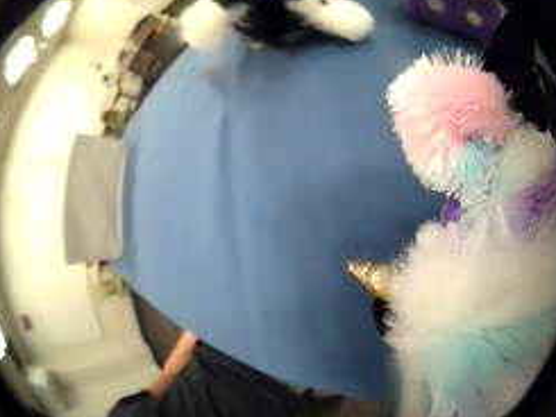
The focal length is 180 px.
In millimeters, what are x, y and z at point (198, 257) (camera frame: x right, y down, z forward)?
(-75, 49, 156)

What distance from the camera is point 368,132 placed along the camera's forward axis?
0.085m

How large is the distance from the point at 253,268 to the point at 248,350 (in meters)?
0.080

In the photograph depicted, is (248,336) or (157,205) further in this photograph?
(157,205)

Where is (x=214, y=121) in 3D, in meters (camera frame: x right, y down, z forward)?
(-0.057, -0.082, 0.144)

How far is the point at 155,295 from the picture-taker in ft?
0.721

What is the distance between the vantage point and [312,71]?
9.6 cm

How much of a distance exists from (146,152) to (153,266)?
0.198m

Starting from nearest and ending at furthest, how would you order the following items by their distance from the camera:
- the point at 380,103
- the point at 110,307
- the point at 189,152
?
1. the point at 380,103
2. the point at 189,152
3. the point at 110,307

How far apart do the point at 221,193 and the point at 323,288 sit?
0.337 ft

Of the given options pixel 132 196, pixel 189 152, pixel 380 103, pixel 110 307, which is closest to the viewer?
pixel 380 103

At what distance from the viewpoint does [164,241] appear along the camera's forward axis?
19.5cm

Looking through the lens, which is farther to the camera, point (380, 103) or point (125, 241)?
point (125, 241)

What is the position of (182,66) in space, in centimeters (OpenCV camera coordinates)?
(-14.0, -22.1, 19.2)

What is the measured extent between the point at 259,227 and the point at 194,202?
8.1cm

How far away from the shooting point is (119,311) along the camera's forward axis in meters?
1.871

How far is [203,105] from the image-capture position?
0.155m

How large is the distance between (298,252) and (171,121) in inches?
9.18

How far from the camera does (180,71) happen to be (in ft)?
0.642

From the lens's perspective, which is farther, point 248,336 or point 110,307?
point 110,307

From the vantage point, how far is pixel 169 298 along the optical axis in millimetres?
195

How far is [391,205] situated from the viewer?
0.269 ft

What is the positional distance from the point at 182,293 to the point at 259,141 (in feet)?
0.610
